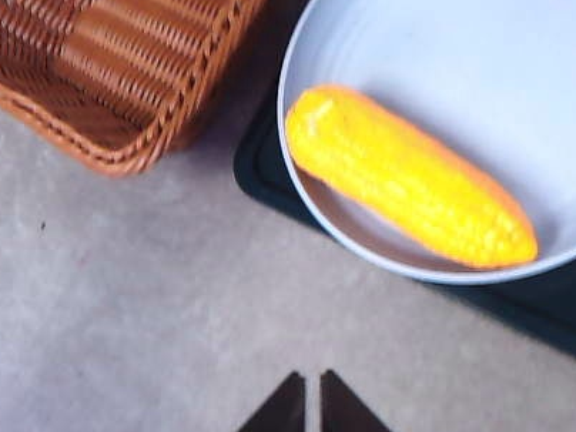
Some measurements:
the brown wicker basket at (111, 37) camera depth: 43.4 centimeters
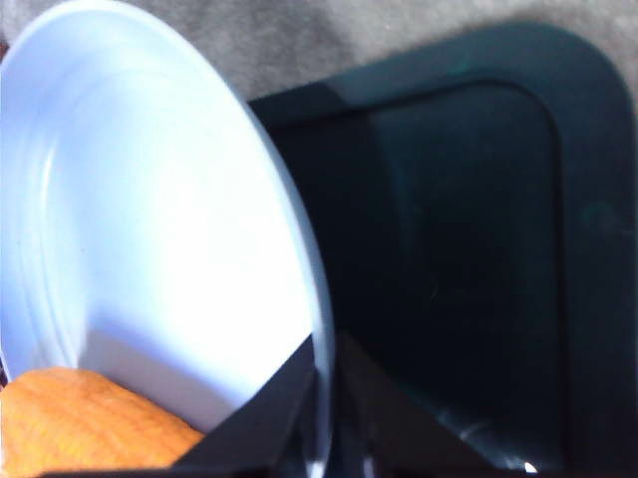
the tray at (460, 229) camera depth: 10.3 centimeters
